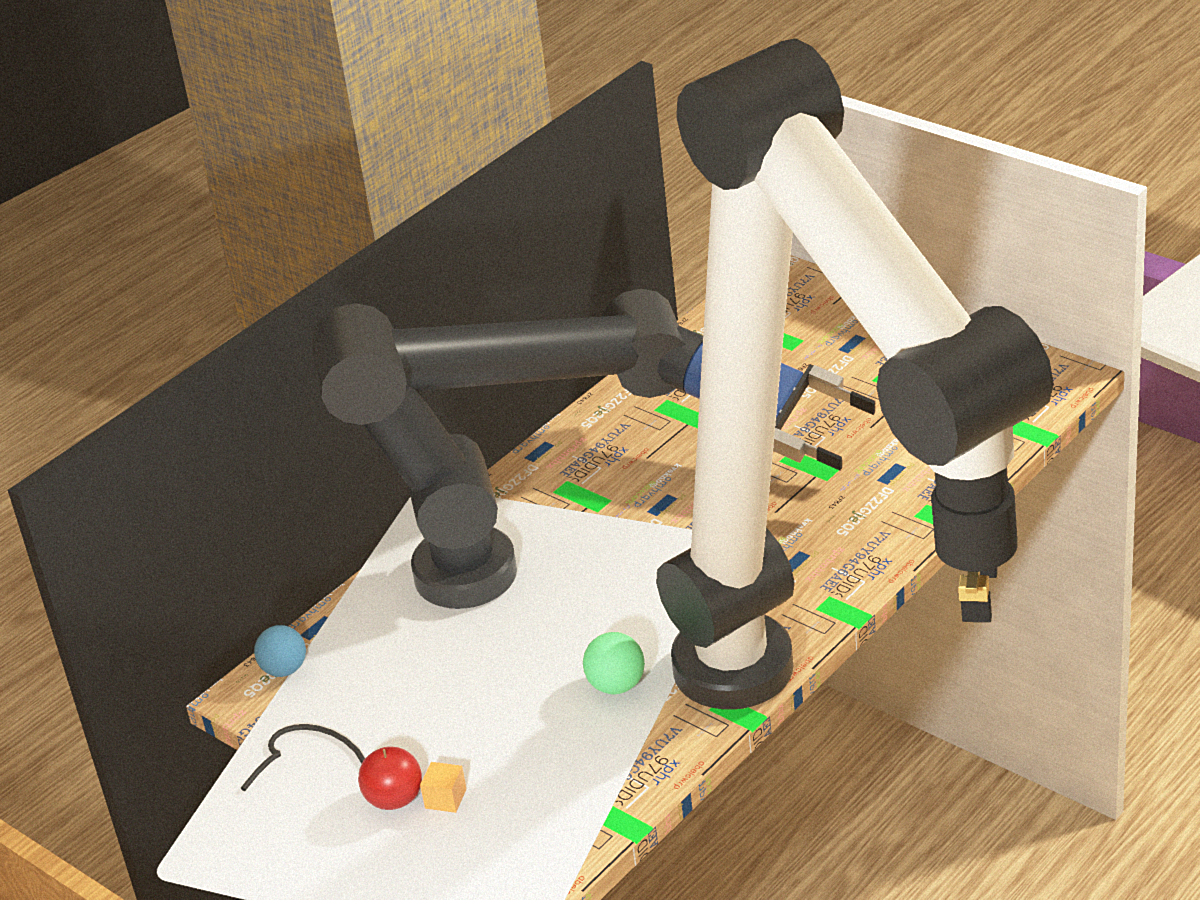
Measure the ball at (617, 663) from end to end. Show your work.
Physical size ~ 6.6 cm
Edge pixels: (582, 663), (644, 663)
Apparent size = 644 - 582 = 62 px
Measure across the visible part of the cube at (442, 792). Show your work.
Physical size ~ 4.8 cm
Edge pixels: (440, 810), (446, 764)
Apparent size = sqrt((446 - 440)**2 + (810 - 764)**2) = 46 px
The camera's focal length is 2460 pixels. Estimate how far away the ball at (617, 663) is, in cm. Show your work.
Distance = focal length * physical size / apparent size = 2460 * 6.6 / 62 = 261.9 cm
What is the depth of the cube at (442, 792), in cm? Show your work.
Distance = focal length * physical size / apparent size = 2460 * 4.8 / 46 = 256.7 cm
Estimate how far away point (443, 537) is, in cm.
272.5
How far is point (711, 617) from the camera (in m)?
2.52
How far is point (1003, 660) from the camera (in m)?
3.45
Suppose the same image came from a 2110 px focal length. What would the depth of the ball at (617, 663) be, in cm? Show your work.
Distance = focal length * physical size / apparent size = 2110 * 6.6 / 62 = 224.6 cm
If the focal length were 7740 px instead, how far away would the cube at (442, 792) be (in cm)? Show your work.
Distance = focal length * physical size / apparent size = 7740 * 4.8 / 46 = 807.7 cm
